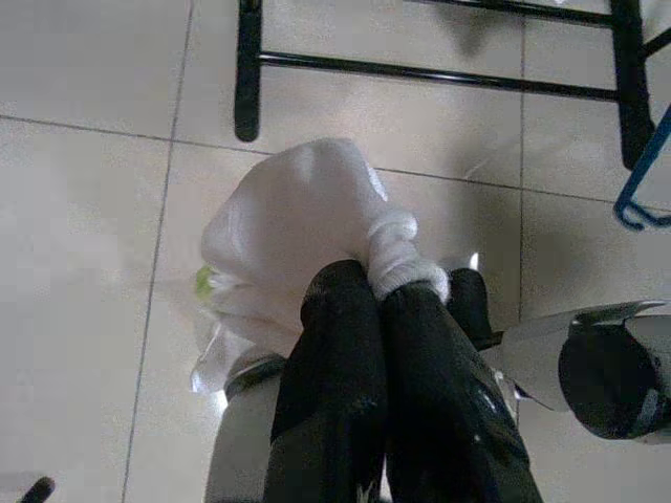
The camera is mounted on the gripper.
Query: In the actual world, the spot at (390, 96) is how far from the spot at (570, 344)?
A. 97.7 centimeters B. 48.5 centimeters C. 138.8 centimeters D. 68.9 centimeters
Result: B
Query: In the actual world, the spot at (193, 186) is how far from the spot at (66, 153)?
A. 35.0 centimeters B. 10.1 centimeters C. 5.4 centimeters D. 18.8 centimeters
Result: D
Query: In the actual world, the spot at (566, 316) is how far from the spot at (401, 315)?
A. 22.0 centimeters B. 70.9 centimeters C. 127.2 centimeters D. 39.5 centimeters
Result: D
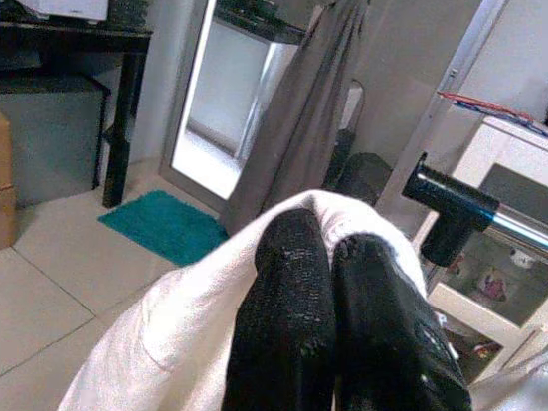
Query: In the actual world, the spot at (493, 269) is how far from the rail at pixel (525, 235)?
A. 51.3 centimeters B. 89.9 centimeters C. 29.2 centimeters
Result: B
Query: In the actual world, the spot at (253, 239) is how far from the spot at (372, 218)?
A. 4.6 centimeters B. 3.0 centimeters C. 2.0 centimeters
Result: B
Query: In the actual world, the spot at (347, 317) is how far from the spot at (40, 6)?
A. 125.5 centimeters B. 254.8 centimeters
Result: A
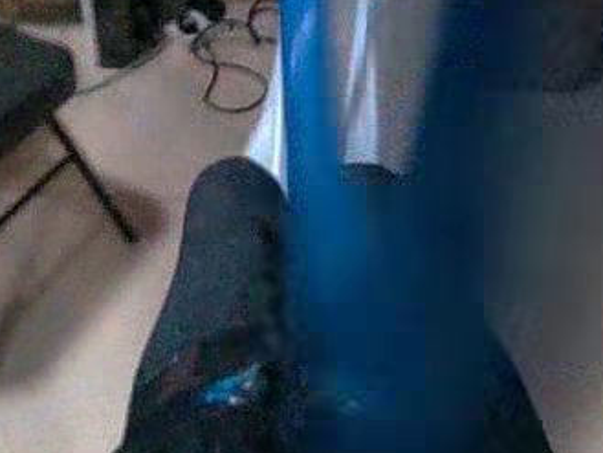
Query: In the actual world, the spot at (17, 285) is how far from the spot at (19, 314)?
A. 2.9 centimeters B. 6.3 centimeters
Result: B
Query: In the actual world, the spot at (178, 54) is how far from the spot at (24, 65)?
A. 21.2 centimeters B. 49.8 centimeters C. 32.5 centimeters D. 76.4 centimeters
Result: D
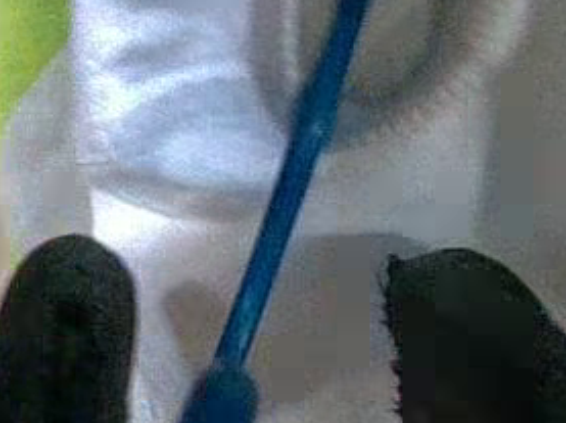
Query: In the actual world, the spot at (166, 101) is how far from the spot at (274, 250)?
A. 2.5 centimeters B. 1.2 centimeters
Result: A
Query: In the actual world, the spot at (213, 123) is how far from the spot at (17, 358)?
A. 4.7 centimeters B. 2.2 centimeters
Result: A
